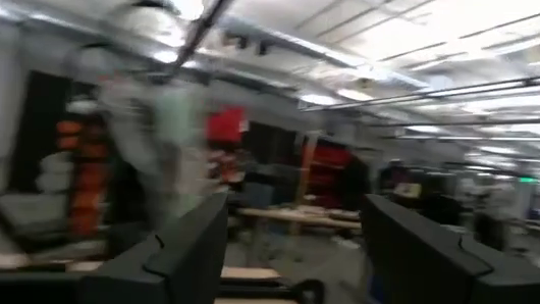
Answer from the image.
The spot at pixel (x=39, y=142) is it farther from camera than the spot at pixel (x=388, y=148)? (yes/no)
no
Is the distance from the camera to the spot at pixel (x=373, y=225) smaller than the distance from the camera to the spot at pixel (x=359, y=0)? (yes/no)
yes
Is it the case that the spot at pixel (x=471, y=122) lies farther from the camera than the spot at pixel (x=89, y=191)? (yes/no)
yes
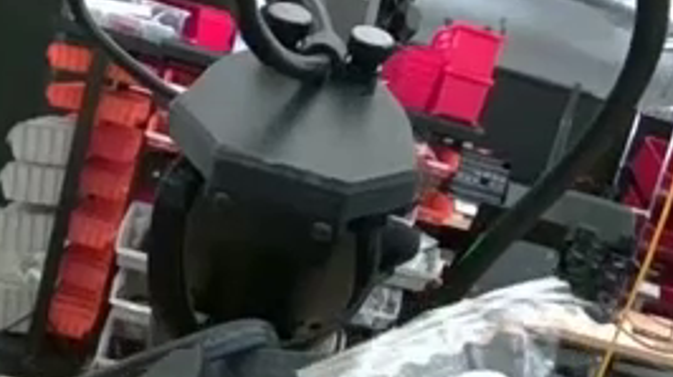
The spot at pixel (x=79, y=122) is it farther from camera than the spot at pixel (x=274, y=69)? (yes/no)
yes
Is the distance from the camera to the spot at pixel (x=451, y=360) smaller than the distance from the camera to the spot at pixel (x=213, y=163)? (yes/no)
yes
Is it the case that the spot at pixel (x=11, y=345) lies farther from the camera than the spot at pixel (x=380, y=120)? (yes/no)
yes
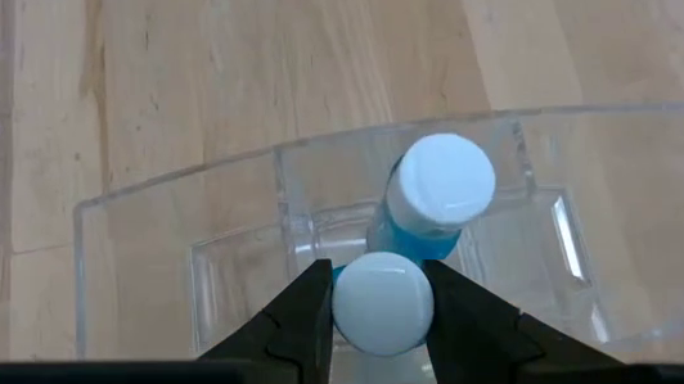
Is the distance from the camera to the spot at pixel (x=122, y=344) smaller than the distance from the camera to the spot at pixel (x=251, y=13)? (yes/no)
yes
